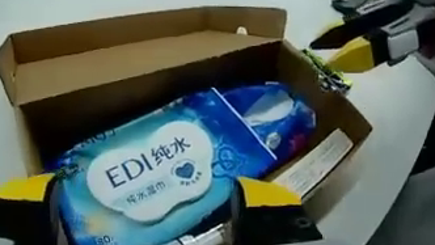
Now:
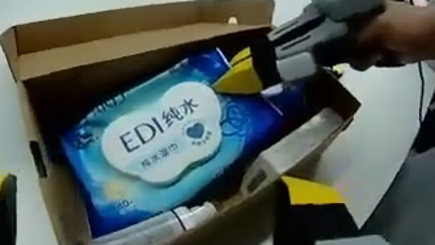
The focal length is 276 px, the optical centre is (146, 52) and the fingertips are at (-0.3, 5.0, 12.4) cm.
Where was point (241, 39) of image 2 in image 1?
[246, 62]
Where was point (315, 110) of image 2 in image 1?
[324, 134]
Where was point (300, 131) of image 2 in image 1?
[309, 158]
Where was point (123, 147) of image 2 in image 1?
[109, 182]
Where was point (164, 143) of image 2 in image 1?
[151, 181]
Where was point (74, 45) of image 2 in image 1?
[75, 54]
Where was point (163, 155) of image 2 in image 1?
[149, 192]
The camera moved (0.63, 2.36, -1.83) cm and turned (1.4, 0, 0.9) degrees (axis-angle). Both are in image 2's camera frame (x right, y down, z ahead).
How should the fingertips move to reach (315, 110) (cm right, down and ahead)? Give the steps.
In image 1: (324, 134)
Lens distortion: too large to triangulate
Estimated depth ≈ 26.7 cm
Right of the camera ≈ 19.1 cm
Down from the camera ≈ 6.6 cm
From the fingertips = (right, down, depth) − fingertips = (19.1, 6.6, 26.7) − (-0.3, 5.0, 12.4) = (19.4, 1.6, 14.3) cm
Would the fingertips close on that exact spot? no
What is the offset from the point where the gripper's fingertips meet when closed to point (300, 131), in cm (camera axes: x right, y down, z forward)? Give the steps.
In image 1: (309, 158)
Lens distortion: too large to triangulate
Estimated depth ≈ 22.2 cm
Right of the camera ≈ 14.4 cm
Down from the camera ≈ 7.4 cm
From the fingertips = (right, down, depth) − fingertips = (14.4, 7.4, 22.2) − (-0.3, 5.0, 12.4) = (14.7, 2.4, 9.8) cm
Would the fingertips close on that exact spot? no
